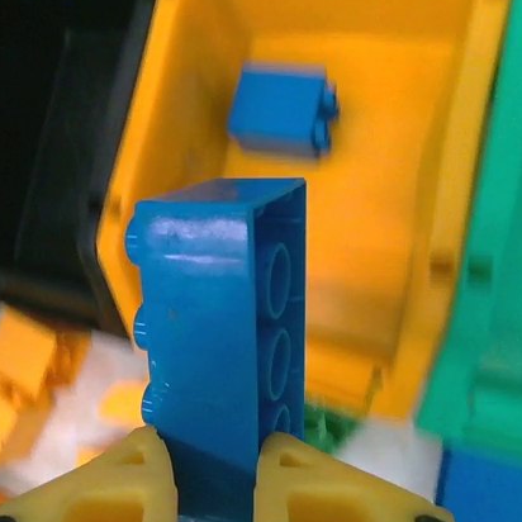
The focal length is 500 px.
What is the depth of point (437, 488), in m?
0.197
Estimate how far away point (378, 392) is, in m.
0.180
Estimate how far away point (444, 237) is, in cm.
14.7
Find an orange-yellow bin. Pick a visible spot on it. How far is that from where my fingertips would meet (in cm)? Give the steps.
Where the fingertips would meet: pixel (206, 463), depth ≈ 9.3 cm
Orange-yellow bin: pixel (407, 36), depth ≈ 22.7 cm
Ahead = object depth − fingertip depth = 22.7 − 9.3 = 13.4 cm
Right of the fingertips ≈ 9.3 cm
Down from the fingertips ≈ -14.5 cm
Straight-line distance = √(ahead² + right² + down²) = √(13.4² + 9.3² + (-14.5)²) = 21.8 cm
